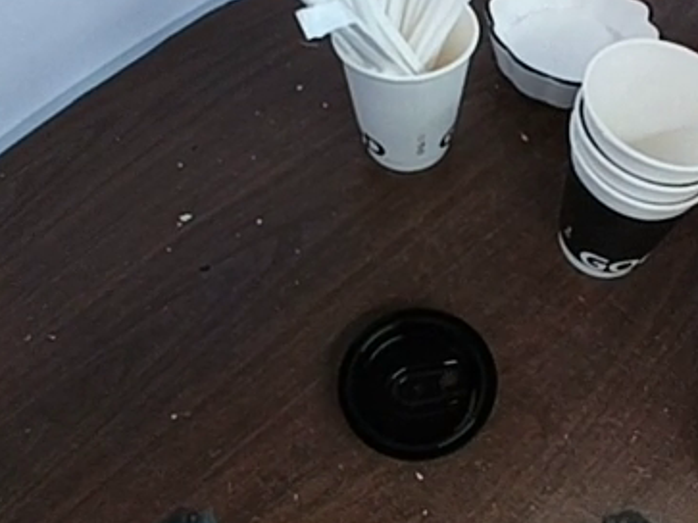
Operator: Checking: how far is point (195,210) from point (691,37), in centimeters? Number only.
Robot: 44.3
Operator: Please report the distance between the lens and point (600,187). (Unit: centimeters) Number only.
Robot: 30.8
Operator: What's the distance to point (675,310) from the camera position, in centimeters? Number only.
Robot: 38.3
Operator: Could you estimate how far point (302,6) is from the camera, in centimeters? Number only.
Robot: 54.4
